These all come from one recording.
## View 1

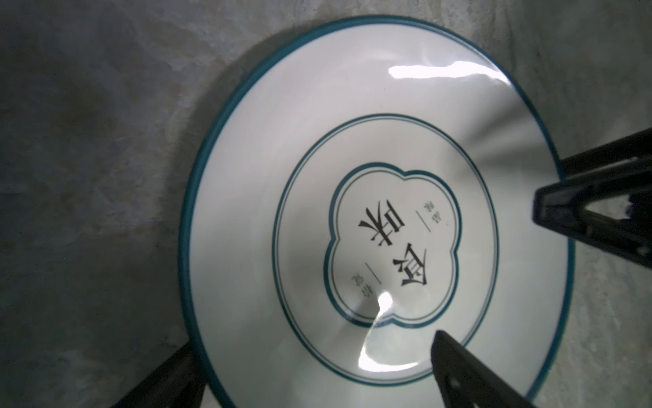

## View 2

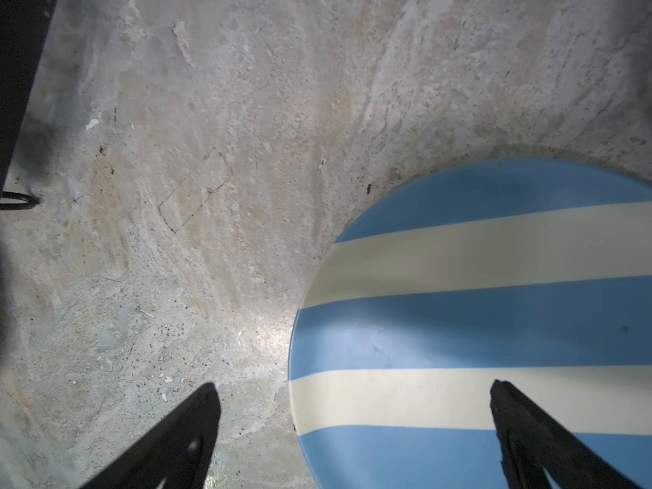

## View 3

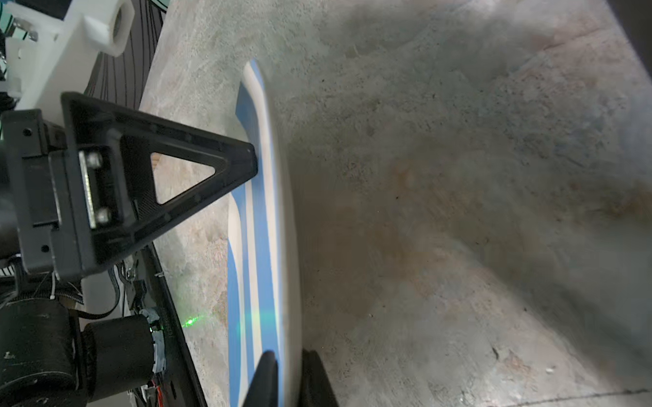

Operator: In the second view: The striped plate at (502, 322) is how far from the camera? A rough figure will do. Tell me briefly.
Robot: I'd estimate 5 inches.
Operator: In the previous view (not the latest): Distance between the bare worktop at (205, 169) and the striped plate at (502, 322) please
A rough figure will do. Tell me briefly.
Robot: It comes to 7 inches.
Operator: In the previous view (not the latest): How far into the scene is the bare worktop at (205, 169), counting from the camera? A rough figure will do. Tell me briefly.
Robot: The camera is 6 inches from the bare worktop at (205, 169).
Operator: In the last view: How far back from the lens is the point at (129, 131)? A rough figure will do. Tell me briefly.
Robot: Depth: 5 inches.
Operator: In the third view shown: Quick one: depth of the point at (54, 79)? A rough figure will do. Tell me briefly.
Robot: Close to 6 inches.
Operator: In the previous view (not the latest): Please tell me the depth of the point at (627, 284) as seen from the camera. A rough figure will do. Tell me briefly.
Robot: It's about 4 inches away.
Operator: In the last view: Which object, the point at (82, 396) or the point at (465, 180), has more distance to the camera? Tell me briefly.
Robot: Looks like the point at (82, 396).
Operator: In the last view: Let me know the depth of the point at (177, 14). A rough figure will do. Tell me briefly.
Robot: The camera is 14 inches from the point at (177, 14).
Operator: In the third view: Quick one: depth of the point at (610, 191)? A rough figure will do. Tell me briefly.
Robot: It's 5 inches away.
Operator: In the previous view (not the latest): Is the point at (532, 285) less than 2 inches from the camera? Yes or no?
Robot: No.
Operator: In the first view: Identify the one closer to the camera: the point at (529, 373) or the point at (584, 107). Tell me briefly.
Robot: Going with the point at (529, 373).
